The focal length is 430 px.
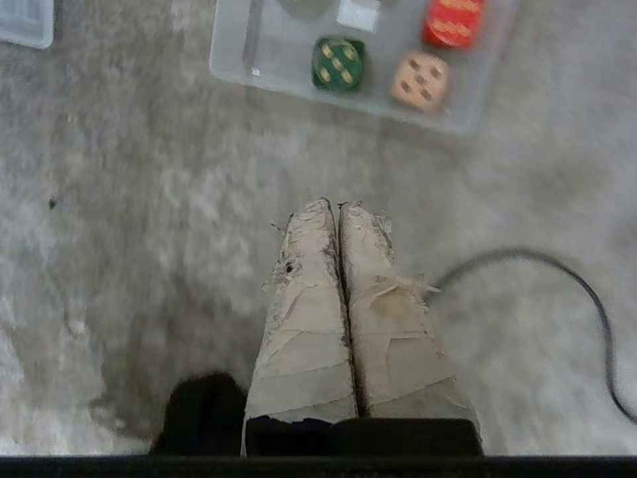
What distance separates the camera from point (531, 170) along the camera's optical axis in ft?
1.615

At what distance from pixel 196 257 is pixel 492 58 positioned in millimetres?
425

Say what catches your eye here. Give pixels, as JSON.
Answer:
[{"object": "black cable", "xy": [608, 346]}]

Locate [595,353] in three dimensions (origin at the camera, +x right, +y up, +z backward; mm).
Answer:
(354, -147, -559)

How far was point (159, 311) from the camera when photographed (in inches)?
24.47

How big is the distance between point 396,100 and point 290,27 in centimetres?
14.3

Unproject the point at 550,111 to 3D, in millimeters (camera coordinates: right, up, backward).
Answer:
(249, 138, -471)

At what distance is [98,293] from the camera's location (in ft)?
2.052

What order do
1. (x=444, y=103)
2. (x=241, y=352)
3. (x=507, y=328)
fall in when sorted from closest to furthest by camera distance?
1. (x=444, y=103)
2. (x=507, y=328)
3. (x=241, y=352)

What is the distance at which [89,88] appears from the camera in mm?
523

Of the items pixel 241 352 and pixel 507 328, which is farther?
pixel 241 352

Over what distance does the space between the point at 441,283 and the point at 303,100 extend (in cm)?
28.4

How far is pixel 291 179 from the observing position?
0.531 meters

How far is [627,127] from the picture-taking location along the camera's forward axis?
467 mm

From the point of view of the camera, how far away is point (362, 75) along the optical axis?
44.6cm

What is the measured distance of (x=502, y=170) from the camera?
49.7 cm

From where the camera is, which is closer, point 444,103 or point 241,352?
point 444,103

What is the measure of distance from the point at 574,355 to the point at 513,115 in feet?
1.055
